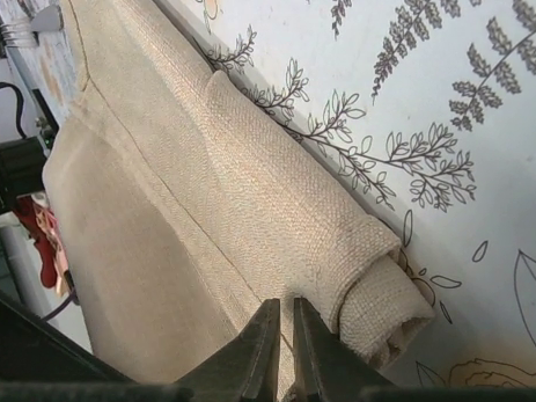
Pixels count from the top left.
sideways alignment to the cloth @ (196, 216): left 4 cm
forward gripper travel left to the cloth @ (196, 216): 6 cm
